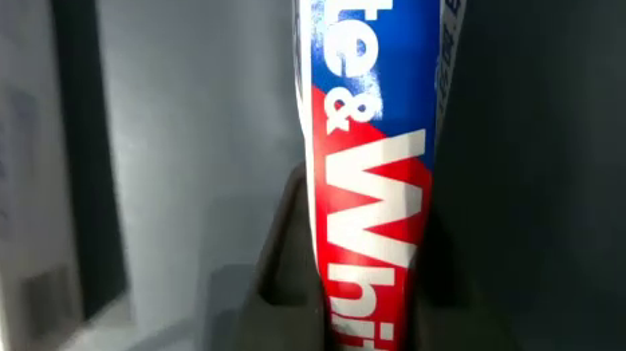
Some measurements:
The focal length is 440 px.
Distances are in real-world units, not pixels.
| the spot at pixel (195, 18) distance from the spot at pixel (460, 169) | 11.2 centimeters. |
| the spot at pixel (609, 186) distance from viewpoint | 18.7 centimeters. |
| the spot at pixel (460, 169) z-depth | 17.4 centimeters. |
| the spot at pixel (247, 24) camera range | 15.2 centimeters. |
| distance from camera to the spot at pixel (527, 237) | 17.8 centimeters. |
